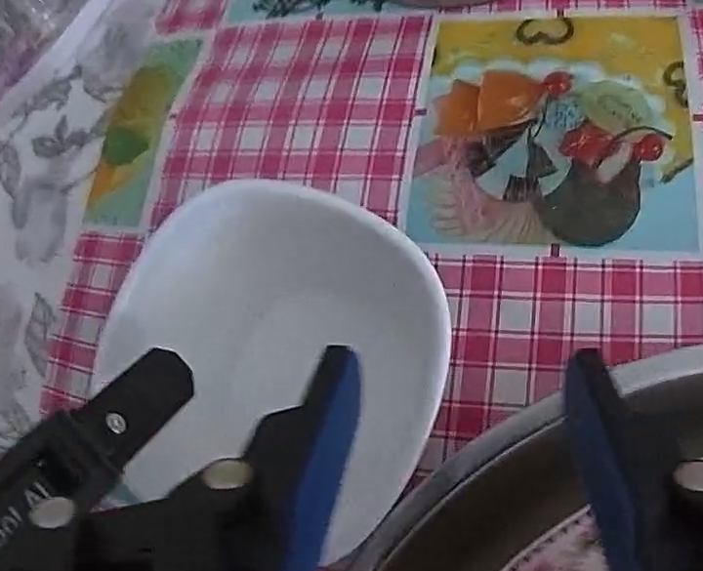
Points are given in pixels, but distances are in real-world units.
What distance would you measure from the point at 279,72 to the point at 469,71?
3.71 inches

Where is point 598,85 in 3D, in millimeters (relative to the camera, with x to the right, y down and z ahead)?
(102, -83, 226)

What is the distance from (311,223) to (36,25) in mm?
300

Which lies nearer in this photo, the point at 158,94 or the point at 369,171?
the point at 369,171

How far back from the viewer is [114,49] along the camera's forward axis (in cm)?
33.4

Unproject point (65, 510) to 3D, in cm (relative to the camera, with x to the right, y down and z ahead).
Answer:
(-4.4, 3.5, 7.9)

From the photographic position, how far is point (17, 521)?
0.304 feet

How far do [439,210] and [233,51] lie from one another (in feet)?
0.50

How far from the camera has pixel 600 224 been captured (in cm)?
21.0

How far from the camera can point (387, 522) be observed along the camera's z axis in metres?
0.15

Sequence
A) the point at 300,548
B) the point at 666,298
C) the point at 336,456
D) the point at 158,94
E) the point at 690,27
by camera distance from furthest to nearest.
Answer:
1. the point at 158,94
2. the point at 690,27
3. the point at 666,298
4. the point at 336,456
5. the point at 300,548

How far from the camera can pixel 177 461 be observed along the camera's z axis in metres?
0.21

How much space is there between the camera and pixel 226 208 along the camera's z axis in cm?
19.3

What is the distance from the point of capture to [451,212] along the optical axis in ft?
0.75

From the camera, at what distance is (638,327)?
19.6 cm

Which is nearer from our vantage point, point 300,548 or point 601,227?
point 300,548

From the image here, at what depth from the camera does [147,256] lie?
194 millimetres

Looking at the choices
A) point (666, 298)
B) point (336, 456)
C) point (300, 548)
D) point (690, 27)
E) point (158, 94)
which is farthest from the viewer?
point (158, 94)

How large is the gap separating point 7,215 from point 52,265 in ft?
0.21

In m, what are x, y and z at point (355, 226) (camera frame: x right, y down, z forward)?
(0.001, -0.017, 0.175)

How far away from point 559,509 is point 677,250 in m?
0.12

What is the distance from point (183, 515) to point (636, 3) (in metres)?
0.27
